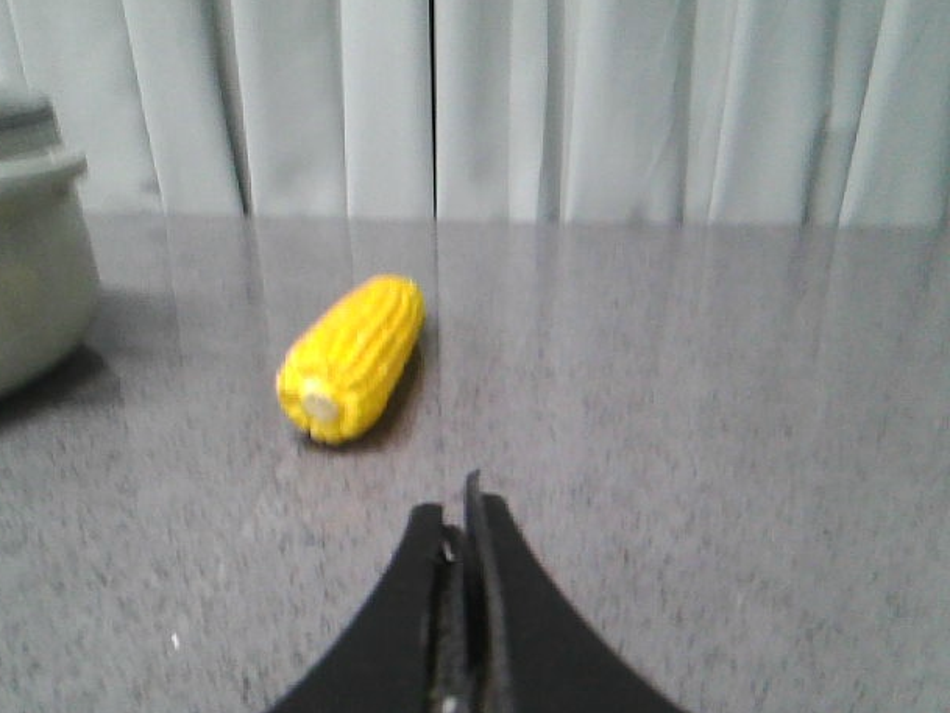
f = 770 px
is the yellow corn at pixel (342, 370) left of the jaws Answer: Yes.
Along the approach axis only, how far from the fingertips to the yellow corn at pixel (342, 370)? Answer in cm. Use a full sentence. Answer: The axial distance from the jaws to the yellow corn at pixel (342, 370) is 22.3 cm.
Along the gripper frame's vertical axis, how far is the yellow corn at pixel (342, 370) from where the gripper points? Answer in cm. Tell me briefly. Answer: Shift 6.0 cm down.
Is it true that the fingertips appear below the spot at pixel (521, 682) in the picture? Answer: No.
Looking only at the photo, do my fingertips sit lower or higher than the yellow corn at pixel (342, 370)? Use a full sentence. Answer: The fingertips are lower in the photo.
